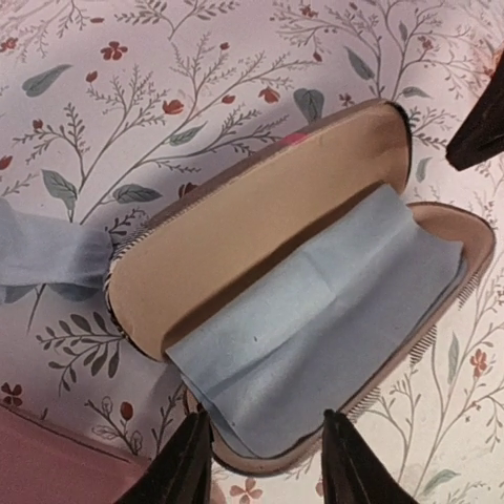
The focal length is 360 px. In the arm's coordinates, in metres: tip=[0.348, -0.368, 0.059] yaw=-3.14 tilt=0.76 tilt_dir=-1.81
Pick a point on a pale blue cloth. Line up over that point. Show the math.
Pale blue cloth: pixel (300, 341)
Going straight down, the gripper lands at: (247, 409)
Gap right in the picture: about 0.023 m
Gap up in the picture: about 0.026 m
Picture right, in the arm's axes = (cos(yaw), sin(yaw)) = (cos(-3.14), sin(-3.14)) = (-1.000, -0.002)
Picture up, in the arm's axes = (-sin(yaw), cos(yaw)) = (0.002, -1.000)
Move = gap right * picture right + gap up * picture up = 0.023 * (-1.000, -0.002) + 0.026 * (0.002, -1.000) = (-0.023, -0.026) m
Goal = tip + move = (0.348, -0.368) + (-0.023, -0.026) = (0.325, -0.394) m
Length of the move = sqrt((-0.023)^2 + (-0.026)^2) = 0.035 m
Lined up before the move (within 0.02 m)? 0.035 >= 0.02, so no
